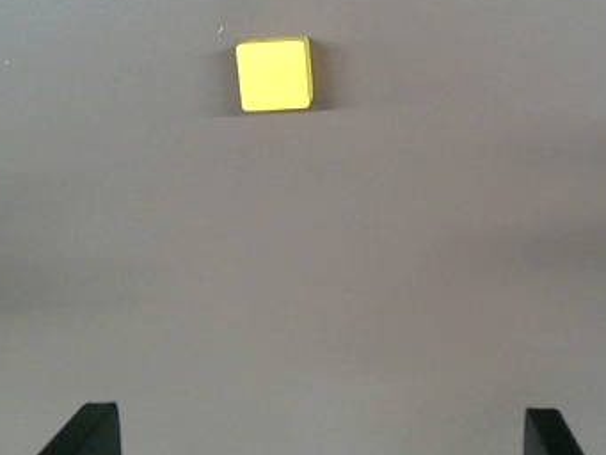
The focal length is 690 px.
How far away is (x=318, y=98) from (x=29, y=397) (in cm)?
38.0

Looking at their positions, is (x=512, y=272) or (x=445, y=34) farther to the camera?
(x=512, y=272)

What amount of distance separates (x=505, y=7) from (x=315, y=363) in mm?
345

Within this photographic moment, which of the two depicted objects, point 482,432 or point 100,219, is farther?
point 482,432

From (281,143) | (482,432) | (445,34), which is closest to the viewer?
(445,34)

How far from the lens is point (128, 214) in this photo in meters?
0.59

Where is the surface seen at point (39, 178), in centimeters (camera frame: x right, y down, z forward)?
(-21.6, -4.2, 59.1)

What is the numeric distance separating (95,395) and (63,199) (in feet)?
0.60

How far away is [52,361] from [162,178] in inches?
7.94

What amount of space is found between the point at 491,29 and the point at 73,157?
35.4 cm

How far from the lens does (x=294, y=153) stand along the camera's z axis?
566 millimetres

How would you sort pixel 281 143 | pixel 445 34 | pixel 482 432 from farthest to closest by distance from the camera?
pixel 482 432
pixel 281 143
pixel 445 34

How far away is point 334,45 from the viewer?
0.53 metres

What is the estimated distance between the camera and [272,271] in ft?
1.97

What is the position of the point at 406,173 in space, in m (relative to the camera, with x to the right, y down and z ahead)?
(0.086, -0.045, 0.563)

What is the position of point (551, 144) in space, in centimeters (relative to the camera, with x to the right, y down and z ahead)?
(20.4, -6.8, 54.4)

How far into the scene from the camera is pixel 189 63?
0.55m

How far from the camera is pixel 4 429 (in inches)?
26.48

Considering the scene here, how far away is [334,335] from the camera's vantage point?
61.6cm

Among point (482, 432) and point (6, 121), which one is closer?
point (6, 121)

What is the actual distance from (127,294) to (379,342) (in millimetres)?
223

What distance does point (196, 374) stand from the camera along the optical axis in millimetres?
639

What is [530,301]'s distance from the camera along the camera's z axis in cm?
59.0
